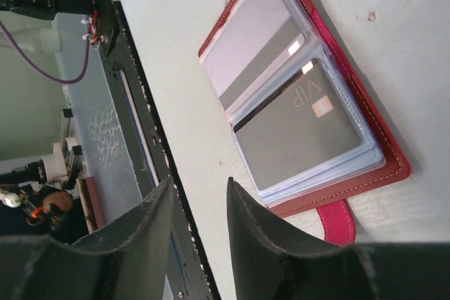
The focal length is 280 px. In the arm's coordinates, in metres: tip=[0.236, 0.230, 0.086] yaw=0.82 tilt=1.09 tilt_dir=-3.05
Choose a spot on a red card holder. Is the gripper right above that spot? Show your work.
Red card holder: pixel (387, 158)
Spot straight below the gripper: (279, 165)
Gap right in the picture ≈ 0.062 m
Gap up in the picture ≈ 0.019 m
Picture right, in the arm's axes = (cos(yaw), sin(yaw)) = (cos(0.82), sin(0.82)) = (0.682, 0.731)
Picture up, in the arm's axes = (-sin(yaw), cos(yaw)) = (-0.731, 0.682)
Move = gap right × picture right + gap up × picture up = 0.062 × (0.682, 0.731) + 0.019 × (-0.731, 0.682) = (0.028, 0.058) m
Goal = tip + move = (0.236, 0.230) + (0.028, 0.058) = (0.264, 0.288) m
Length of the move = √(0.028² + 0.058²) = 0.064 m
Lined up (within 0.02 m)? 0.064 ≥ 0.02, so no
